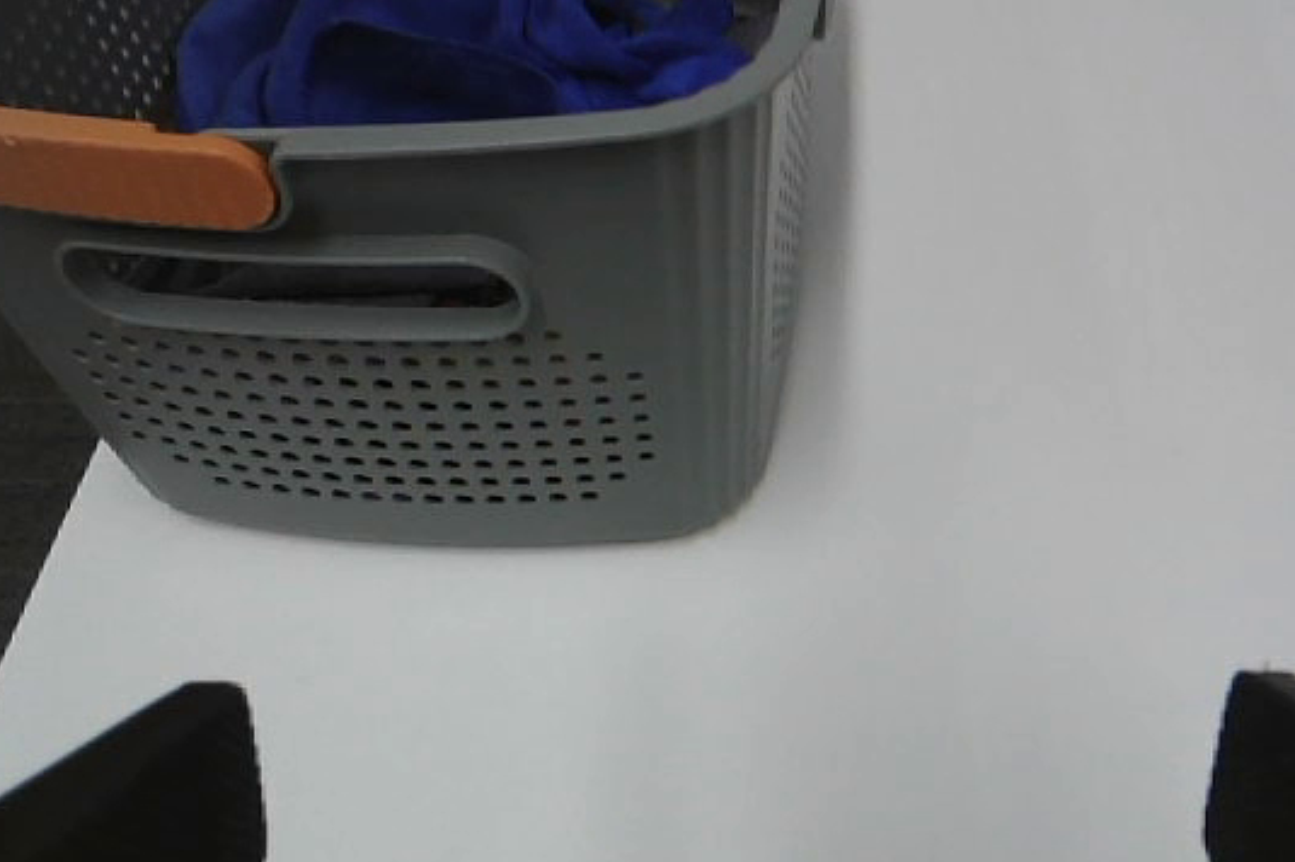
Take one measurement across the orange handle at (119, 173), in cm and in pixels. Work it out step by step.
Real span: about 2.5 cm
Endpoints: (114, 222), (126, 118)
Span in pixels = sqrt((126 - 114)^2 + (222 - 118)^2) = 105 px
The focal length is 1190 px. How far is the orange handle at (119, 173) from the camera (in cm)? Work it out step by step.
Depth = focal length * real span / span in pixels = 1190 * 2.5 / 105 = 28.3 cm
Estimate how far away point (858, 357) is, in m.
0.48
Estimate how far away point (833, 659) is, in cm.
39.4
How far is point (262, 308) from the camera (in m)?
0.32
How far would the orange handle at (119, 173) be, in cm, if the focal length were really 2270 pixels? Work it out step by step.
Depth = focal length * real span / span in pixels = 2270 * 2.5 / 105 = 54.0 cm
